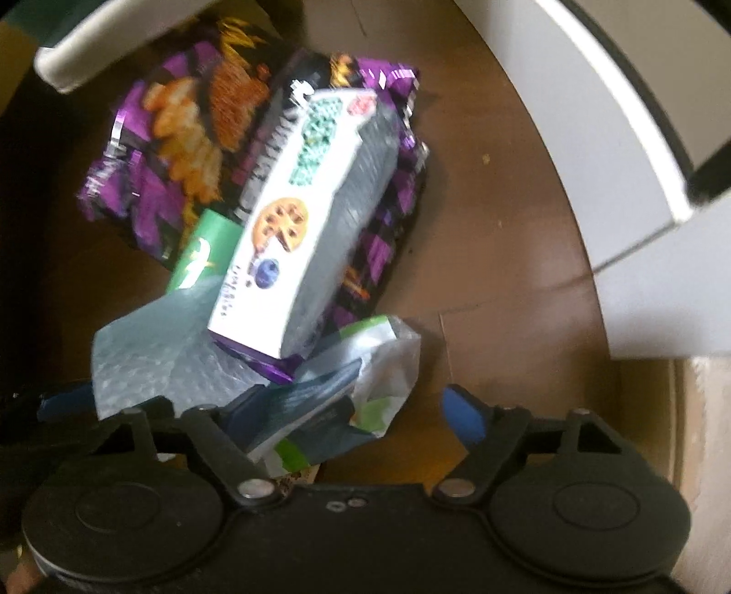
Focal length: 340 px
**Question:** Tell me how far it is between the surface at <302, 377> and the surface at <205, 374>.
**Answer:** Approximately 58 mm.

**Question:** Give me the direct distance from the white biscuit box near <297, 219> to the surface at <309, 345>.
**Answer:** Somewhere around 70 mm.

**Question:** How far from the camera would you say the surface at <187, 185> is?
**Answer:** Estimated at 203 mm.

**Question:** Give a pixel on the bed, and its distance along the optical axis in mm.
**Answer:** No bed in view, so I can't say.

